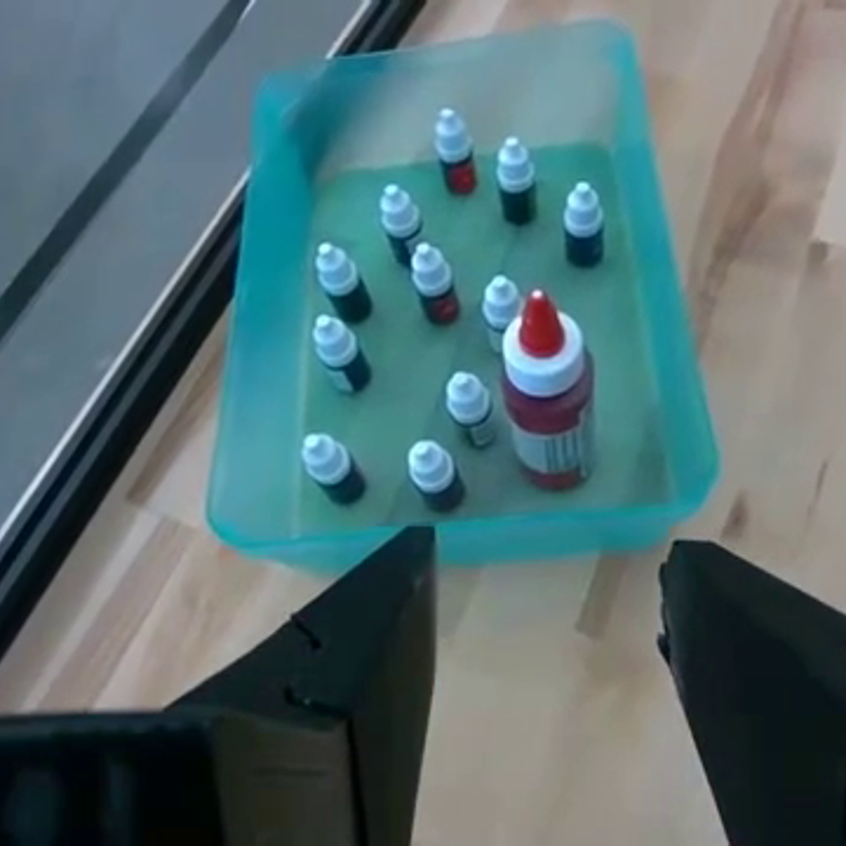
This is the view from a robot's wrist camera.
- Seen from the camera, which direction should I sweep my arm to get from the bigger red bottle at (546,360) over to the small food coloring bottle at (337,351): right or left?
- left
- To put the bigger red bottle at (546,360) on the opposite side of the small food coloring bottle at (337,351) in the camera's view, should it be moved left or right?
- left
